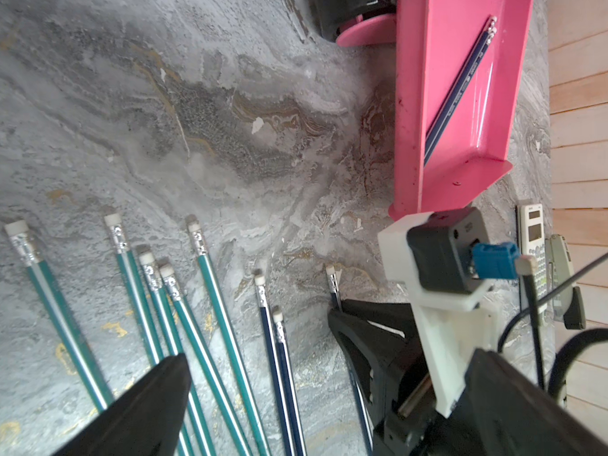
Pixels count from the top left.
Operator: how far left or right do the fingers have to go to be in line with the teal-green pencils at pixel 58,314
Answer in metres.
Robot: 0.125 m to the left
Operator: I need the approach-axis distance from the fingertips to the teal-green pencils at pixel 58,314. Answer in metres.
Robot: 0.038 m
